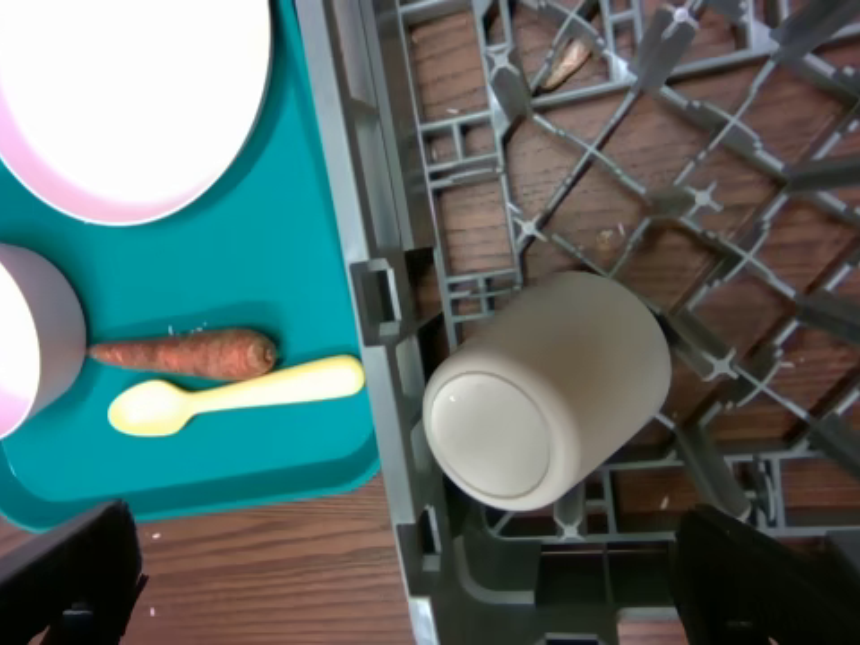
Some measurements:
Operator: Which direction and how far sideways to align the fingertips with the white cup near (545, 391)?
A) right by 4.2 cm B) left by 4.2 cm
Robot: A
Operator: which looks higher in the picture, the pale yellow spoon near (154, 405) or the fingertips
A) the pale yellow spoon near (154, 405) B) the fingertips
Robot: A
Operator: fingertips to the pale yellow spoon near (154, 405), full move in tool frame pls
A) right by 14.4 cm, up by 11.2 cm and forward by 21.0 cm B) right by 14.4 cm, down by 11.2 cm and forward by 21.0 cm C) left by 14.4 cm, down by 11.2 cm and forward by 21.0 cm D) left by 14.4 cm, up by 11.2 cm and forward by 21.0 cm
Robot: C
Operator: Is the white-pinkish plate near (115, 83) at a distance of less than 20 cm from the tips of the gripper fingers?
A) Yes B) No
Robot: B
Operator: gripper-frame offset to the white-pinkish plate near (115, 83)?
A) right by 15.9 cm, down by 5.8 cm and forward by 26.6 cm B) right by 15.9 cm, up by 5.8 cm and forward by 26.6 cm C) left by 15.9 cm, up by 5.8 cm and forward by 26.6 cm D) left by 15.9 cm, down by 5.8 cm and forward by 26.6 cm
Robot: C
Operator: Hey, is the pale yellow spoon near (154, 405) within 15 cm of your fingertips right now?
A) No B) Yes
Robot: A
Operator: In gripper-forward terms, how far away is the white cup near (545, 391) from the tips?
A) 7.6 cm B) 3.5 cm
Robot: A
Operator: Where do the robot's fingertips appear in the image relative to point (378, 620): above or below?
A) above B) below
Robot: A
